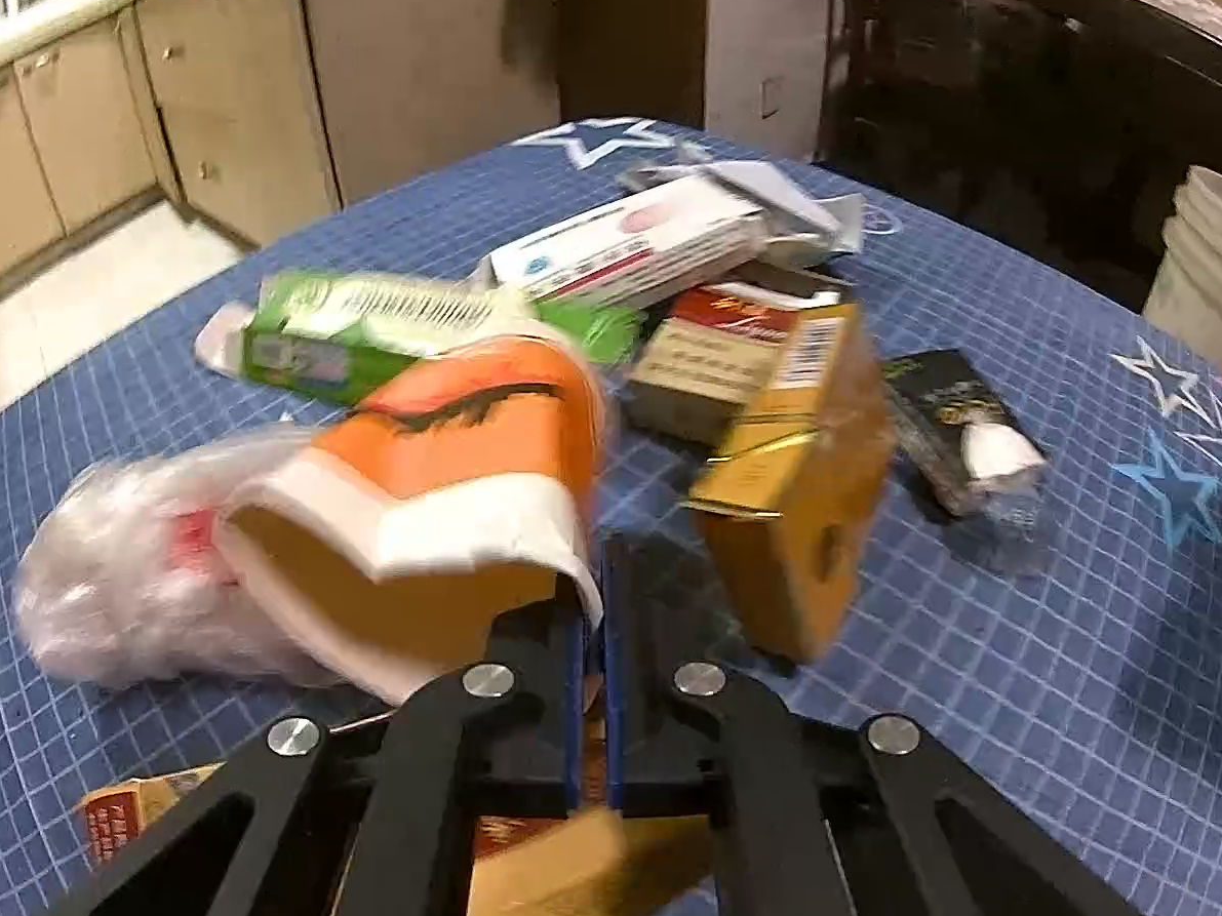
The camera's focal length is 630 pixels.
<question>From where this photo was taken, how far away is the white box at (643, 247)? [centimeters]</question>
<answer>~24 cm</answer>
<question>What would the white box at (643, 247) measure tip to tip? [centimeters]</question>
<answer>~10 cm</answer>
